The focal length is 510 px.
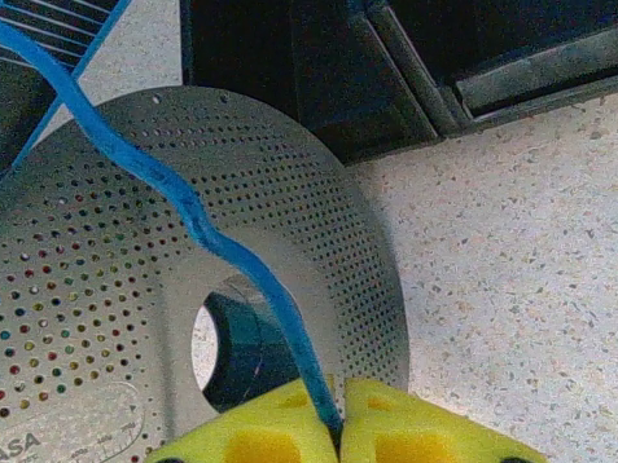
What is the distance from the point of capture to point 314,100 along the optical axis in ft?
1.002

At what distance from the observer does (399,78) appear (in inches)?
7.93

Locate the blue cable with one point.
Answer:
(178,206)

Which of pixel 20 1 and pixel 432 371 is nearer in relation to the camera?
pixel 432 371

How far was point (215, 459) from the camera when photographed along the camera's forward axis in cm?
6.6

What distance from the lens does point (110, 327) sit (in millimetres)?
149

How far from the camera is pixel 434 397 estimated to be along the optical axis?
0.251 metres

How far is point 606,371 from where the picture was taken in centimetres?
19.8

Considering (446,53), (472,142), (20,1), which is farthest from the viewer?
(20,1)

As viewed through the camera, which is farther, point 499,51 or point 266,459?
point 499,51

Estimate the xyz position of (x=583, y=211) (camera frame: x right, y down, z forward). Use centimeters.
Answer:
(11.4, -0.8, 20.5)

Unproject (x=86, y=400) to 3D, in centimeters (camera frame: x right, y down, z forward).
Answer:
(-6.1, 4.6, 14.3)

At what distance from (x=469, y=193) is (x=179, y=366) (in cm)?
15.3

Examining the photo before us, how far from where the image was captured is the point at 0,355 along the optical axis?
13.0 centimetres

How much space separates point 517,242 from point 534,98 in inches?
2.63

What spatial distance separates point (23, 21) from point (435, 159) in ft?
1.543

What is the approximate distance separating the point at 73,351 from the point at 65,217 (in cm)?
3.7

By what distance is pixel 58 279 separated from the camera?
14.1cm

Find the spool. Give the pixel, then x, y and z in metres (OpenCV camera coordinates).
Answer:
(112, 329), at (-0.057, 0.028, 0.149)
